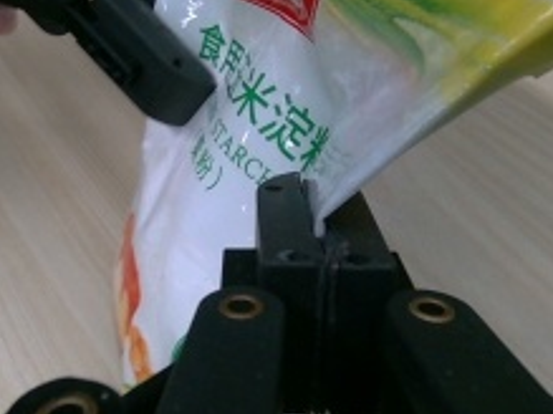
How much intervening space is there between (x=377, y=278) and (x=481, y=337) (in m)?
0.01

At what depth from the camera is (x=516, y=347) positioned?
20.5cm

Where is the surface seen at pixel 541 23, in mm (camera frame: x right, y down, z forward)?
(30, -21, 63)

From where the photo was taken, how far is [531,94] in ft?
0.82

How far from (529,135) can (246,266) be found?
196 mm

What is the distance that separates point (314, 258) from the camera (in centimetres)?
7.7

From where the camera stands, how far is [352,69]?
86 mm

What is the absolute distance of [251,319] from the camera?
68mm

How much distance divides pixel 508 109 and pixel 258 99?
0.18 metres

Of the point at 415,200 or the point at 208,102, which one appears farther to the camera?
the point at 415,200

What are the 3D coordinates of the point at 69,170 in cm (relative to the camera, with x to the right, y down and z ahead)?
(-9.9, -1.8, 25.8)

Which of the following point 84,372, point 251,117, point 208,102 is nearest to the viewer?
point 251,117

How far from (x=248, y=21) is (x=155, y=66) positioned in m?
0.04

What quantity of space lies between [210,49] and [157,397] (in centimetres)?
9.1

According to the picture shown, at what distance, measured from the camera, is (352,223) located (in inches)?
3.44

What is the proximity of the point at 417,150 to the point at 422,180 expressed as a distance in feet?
0.05

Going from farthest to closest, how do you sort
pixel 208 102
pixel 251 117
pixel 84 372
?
1. pixel 84 372
2. pixel 208 102
3. pixel 251 117

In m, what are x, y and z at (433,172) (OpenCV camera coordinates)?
(0.067, -0.015, 0.239)

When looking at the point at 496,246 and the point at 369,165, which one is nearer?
the point at 369,165

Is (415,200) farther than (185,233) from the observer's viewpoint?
Yes

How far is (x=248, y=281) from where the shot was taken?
0.09 meters

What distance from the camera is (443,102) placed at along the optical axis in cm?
7.3

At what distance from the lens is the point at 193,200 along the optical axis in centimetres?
13.9
